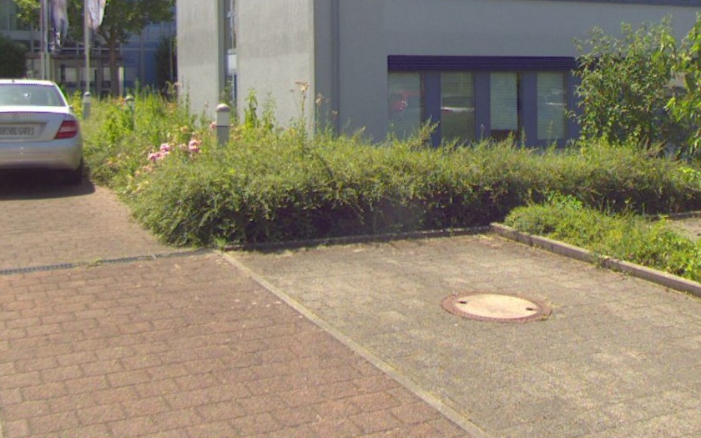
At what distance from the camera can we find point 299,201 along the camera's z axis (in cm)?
762

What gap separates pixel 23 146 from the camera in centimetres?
1065

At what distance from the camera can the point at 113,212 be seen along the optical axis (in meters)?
9.26

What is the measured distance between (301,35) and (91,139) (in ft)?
16.2

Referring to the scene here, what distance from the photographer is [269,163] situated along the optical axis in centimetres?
800

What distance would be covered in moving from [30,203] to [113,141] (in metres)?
1.97

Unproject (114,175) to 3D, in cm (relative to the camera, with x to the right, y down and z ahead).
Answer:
(-313, -57, 1119)

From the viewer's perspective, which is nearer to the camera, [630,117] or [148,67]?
[630,117]

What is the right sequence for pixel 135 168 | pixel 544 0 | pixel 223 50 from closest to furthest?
pixel 135 168
pixel 544 0
pixel 223 50

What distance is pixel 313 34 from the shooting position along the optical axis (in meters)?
15.9

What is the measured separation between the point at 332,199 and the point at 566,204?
2338 mm

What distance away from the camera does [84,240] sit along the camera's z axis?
7662 mm

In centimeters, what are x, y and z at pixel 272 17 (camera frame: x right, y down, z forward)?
(-174, -432, 1819)

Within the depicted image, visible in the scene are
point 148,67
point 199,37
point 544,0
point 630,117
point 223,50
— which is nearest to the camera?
point 630,117

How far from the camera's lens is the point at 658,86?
11725 millimetres

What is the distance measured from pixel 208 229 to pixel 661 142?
747 cm

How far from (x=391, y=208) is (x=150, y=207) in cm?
238

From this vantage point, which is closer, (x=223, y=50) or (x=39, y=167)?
(x=39, y=167)

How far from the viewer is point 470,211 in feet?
28.3

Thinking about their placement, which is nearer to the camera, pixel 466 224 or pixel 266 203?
pixel 266 203

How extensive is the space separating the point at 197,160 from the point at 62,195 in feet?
8.06

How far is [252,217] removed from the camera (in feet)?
24.3

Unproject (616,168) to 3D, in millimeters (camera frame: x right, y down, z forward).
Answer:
(3104, -561, 9565)
